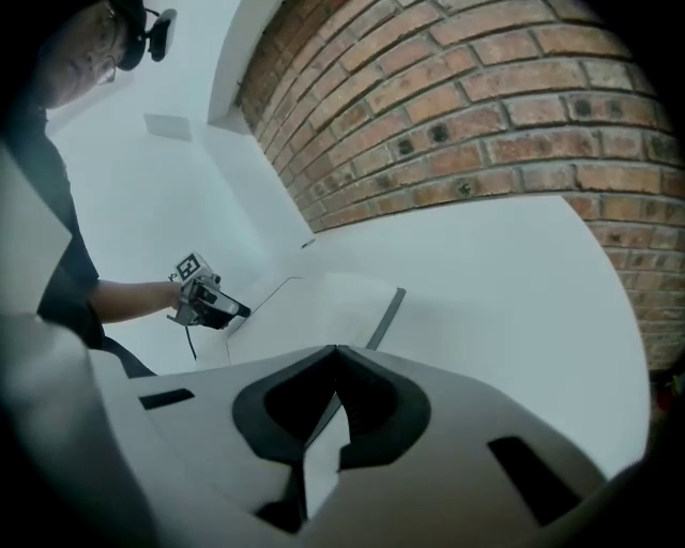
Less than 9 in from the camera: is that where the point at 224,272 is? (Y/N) N
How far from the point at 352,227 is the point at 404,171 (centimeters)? Estimated: 23.3 cm.
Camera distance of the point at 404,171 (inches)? The point at 404,171 sits about 13.0 in away.
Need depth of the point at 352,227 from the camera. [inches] 20.3 in.
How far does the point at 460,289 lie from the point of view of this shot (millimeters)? Maybe 151 mm.
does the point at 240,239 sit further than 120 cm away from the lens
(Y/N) N
